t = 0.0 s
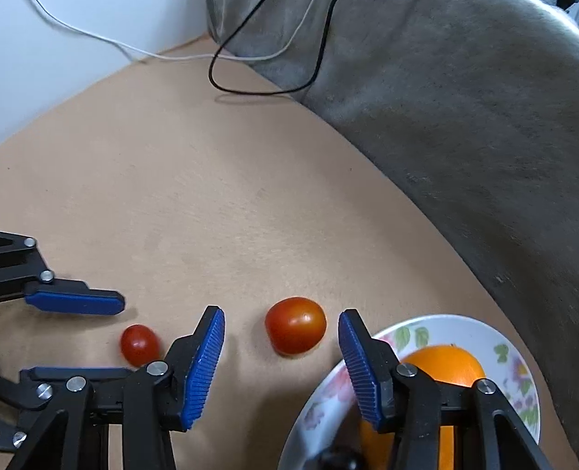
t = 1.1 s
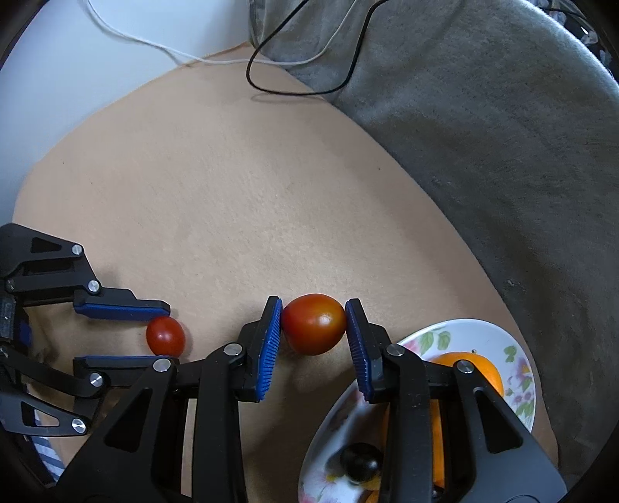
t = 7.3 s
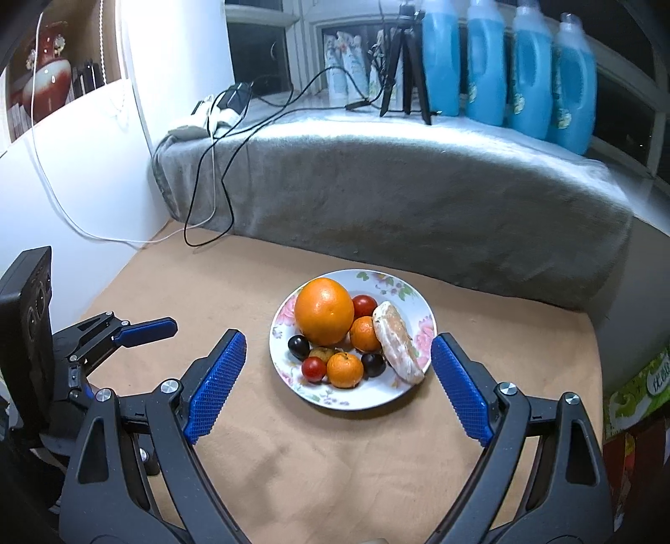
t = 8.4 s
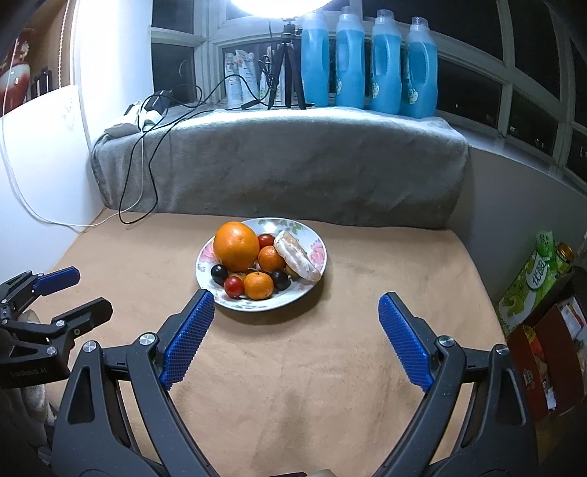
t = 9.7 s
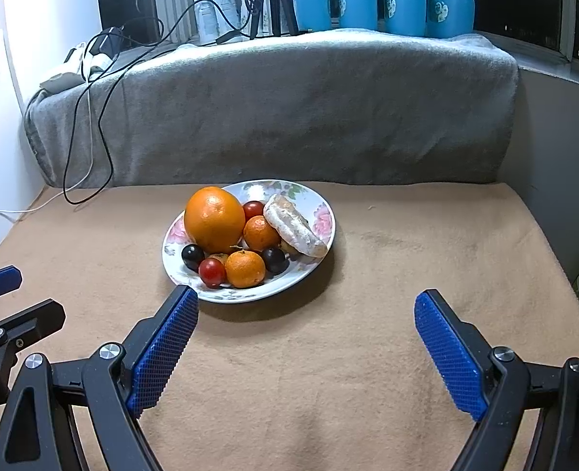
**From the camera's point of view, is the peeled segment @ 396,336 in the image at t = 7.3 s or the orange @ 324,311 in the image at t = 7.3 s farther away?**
The orange is the more distant one.

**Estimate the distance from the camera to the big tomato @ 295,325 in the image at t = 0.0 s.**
About 137 mm.

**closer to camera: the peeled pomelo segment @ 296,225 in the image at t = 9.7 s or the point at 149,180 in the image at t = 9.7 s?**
The peeled pomelo segment @ 296,225 in the image at t = 9.7 s is closer to the camera.

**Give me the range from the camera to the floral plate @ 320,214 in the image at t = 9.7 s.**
Roughly 303 mm from the viewpoint.

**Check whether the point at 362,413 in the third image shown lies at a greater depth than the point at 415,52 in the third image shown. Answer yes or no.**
No

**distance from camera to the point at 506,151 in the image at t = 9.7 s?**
I'd say 299 mm.

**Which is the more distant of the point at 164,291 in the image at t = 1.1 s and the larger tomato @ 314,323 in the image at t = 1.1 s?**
The point at 164,291 in the image at t = 1.1 s lies farther out.

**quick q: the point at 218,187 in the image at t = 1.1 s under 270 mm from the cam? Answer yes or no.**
Yes

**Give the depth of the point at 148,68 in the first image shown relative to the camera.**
I'd say 301 mm.

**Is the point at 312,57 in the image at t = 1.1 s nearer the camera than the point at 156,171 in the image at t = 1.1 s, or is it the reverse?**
The point at 156,171 in the image at t = 1.1 s is closer.

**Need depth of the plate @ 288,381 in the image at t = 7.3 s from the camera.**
I'd estimate 224 mm.

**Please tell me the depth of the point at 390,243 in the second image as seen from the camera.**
Around 163 mm.

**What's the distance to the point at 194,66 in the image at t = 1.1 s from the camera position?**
About 253 mm.

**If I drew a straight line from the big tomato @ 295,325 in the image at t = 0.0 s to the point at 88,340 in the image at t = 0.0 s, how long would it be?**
They're about 132 mm apart.

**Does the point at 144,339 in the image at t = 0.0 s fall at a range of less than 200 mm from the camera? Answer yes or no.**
Yes

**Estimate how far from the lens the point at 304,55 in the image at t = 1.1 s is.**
About 218 mm.

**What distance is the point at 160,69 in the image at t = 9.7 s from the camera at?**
Depth: 313 mm.

